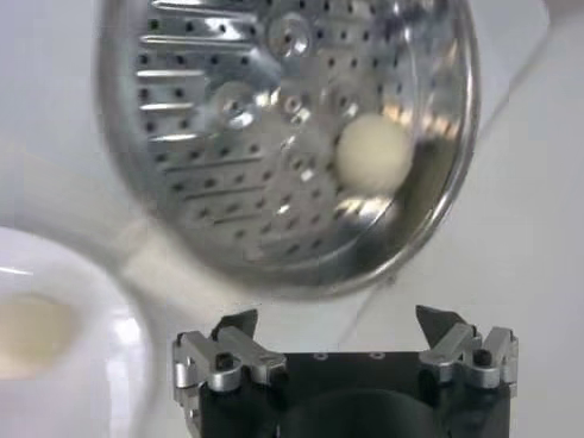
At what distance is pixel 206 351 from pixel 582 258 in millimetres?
451

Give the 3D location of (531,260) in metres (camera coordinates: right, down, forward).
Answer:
(0.298, 0.051, 0.463)

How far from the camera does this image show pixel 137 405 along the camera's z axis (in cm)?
43.8

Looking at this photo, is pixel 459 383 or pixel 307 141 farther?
pixel 307 141

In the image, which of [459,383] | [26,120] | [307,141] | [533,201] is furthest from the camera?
[533,201]

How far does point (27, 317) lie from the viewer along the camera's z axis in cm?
39.9

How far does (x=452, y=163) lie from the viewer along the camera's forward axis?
344 millimetres

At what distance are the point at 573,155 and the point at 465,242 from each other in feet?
0.615

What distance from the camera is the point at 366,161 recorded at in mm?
344

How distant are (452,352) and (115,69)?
262 millimetres

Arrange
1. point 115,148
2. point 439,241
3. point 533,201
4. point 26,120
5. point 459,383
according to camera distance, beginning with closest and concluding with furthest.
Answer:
point 459,383
point 115,148
point 26,120
point 533,201
point 439,241

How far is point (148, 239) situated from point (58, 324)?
23.1 cm

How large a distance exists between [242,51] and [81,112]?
0.630 ft

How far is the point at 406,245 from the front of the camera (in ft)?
1.075

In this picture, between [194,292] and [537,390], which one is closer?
[194,292]

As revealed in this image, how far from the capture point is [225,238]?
330 millimetres

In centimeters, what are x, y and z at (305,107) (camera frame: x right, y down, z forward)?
(1.2, -9.6, 34.2)

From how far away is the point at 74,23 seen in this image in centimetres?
39.1

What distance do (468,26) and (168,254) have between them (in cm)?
29.8

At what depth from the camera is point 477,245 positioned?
0.527 meters

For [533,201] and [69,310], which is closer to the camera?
[69,310]

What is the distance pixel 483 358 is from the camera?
14.8cm

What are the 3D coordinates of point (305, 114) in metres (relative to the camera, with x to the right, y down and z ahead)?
(0.012, -0.090, 0.343)
